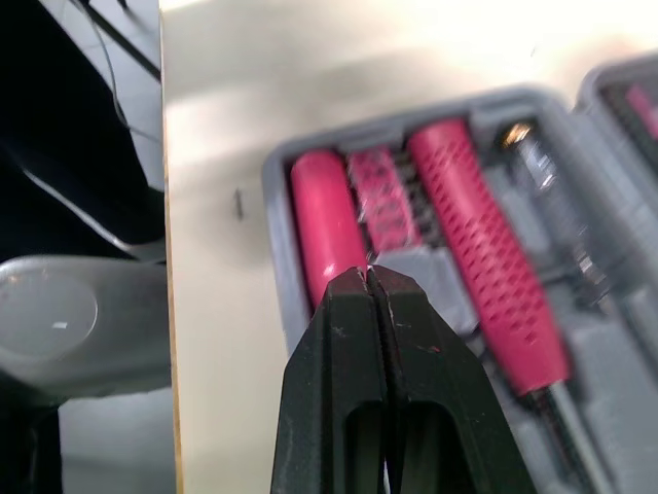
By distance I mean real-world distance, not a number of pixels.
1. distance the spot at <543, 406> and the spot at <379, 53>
About 17 cm
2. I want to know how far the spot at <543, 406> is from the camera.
About 11 cm
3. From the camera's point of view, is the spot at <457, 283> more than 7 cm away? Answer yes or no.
Yes
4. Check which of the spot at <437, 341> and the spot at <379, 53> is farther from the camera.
The spot at <379, 53>
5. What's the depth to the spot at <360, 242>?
About 15 cm
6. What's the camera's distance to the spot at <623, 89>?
About 16 cm
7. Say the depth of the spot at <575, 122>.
About 15 cm
